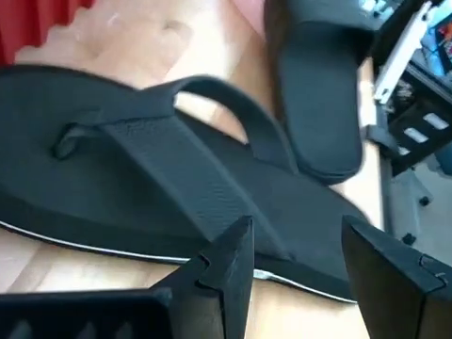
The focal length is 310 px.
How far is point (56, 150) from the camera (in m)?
0.153
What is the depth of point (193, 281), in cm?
6.1
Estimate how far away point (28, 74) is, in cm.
16.3
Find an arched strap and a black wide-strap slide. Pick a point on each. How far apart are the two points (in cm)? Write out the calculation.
Arched strap: pixel (153, 137), depth: about 15.3 cm
Black wide-strap slide: pixel (104, 174), depth: about 16.2 cm
Offset in the image plane: about 3.6 cm
Depth offset = 16.2 - 15.3 = 0.9 cm
Straight-line distance = sqrt(offset in the image plane^2 + depth offset^2) = sqrt(3.6^2 + 0.9^2) = 3.7 cm
